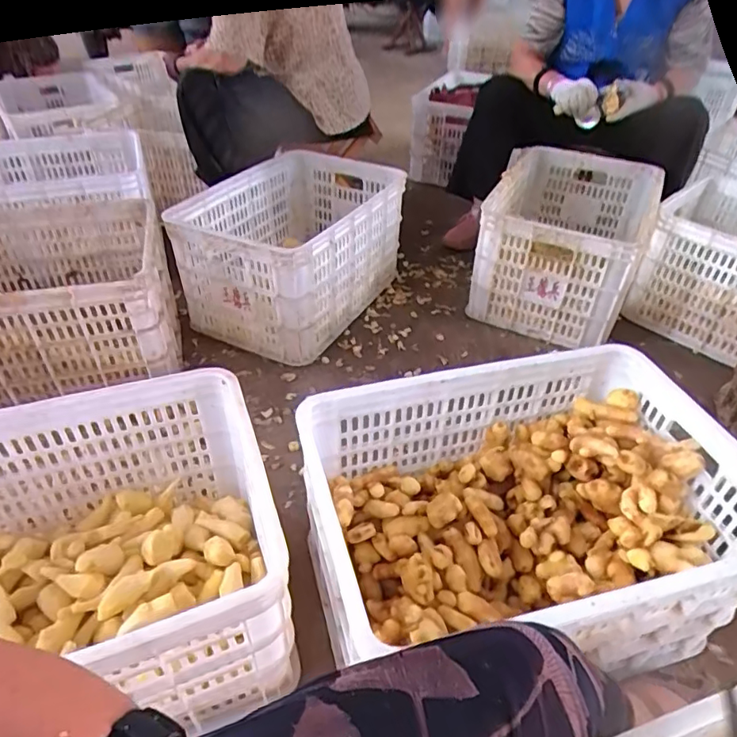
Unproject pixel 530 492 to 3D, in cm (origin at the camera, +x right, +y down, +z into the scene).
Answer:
(23.8, 18.2, 79.0)

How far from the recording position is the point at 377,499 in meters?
0.787

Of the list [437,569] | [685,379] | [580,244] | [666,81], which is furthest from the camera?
[666,81]

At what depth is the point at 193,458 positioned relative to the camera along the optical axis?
2.744ft

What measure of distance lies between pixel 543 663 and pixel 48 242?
1.183 metres

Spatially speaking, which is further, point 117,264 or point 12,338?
point 117,264

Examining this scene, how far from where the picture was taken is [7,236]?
1.116 metres

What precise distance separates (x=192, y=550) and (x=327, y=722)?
1.538 feet

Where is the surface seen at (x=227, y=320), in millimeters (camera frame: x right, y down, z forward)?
(-319, -108, 1211)

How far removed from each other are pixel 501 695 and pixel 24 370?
3.095ft

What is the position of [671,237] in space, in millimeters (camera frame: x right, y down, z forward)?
(699, -303, 1240)

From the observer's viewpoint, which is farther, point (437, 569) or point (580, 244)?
point (580, 244)

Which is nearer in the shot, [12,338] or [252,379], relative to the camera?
[12,338]

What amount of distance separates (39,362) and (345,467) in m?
0.594

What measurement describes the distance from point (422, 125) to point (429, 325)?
1123 mm

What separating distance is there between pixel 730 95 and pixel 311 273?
2.190 metres

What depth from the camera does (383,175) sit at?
59.05 inches

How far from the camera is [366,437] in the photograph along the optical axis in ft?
2.566

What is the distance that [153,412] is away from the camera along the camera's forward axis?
744 mm

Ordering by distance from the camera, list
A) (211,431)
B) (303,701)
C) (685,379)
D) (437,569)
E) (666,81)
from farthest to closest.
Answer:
(666,81)
(685,379)
(211,431)
(437,569)
(303,701)

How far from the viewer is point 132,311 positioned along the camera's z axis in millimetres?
938

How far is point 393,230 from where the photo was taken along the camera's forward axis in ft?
4.583

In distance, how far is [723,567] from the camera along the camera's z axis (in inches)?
21.53
